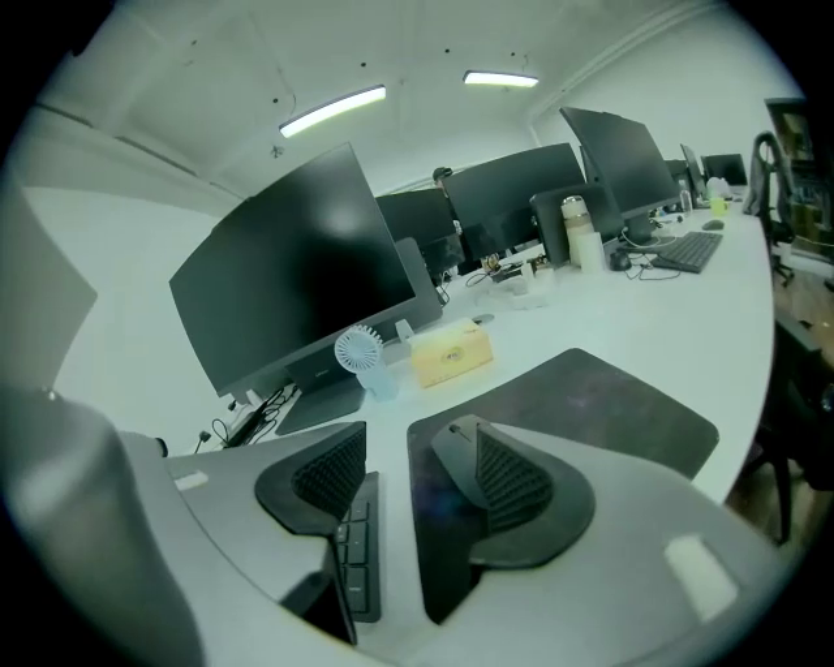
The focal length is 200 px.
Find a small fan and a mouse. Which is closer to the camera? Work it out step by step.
Small fan: at (357, 348), depth ≈ 28.4 cm
Mouse: at (456, 440), depth ≈ 16.5 cm
Depths: 16.5 < 28.4
Closer: mouse
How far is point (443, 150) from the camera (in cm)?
251.1
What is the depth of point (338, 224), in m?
0.287
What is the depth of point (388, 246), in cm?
30.5
